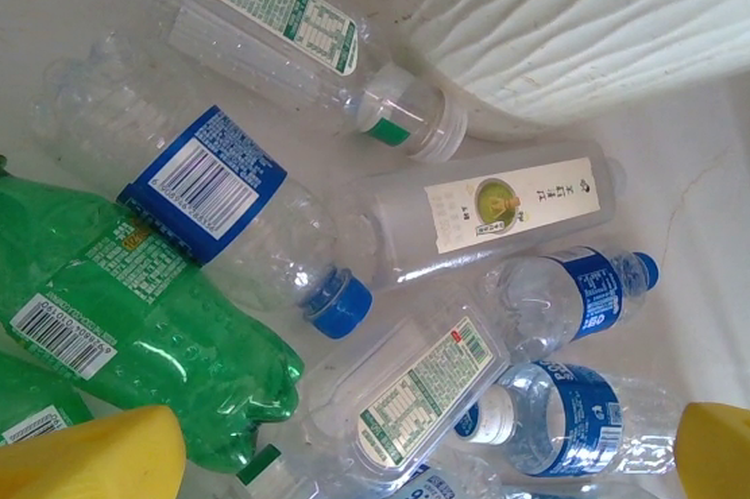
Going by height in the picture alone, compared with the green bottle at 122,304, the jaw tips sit lower.
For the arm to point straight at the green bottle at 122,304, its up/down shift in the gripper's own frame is 27 mm down.
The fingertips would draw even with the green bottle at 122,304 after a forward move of 81 mm.
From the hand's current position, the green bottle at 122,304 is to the left.
